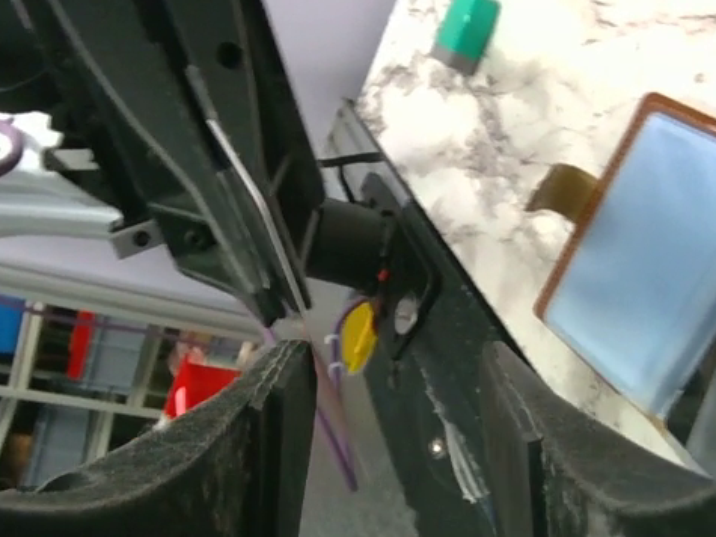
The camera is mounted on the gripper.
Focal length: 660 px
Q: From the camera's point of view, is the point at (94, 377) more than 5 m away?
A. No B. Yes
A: A
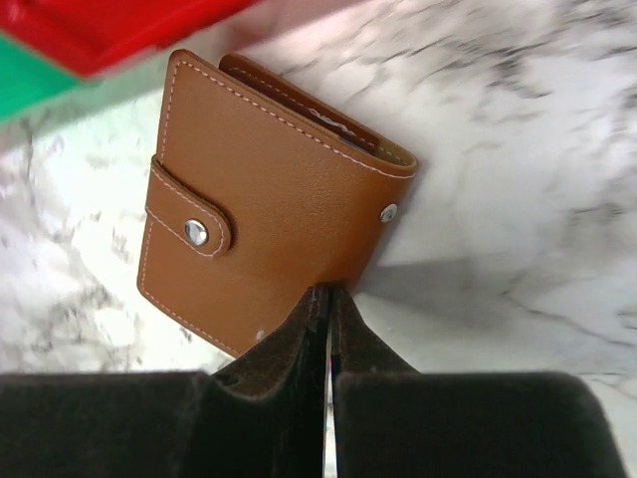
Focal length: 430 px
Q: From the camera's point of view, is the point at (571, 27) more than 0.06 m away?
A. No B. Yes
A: B
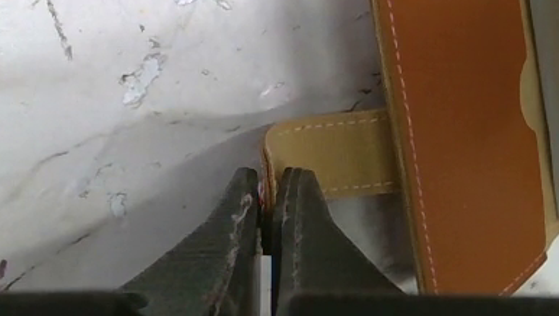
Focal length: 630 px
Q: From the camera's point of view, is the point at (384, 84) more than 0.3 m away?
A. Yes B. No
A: B
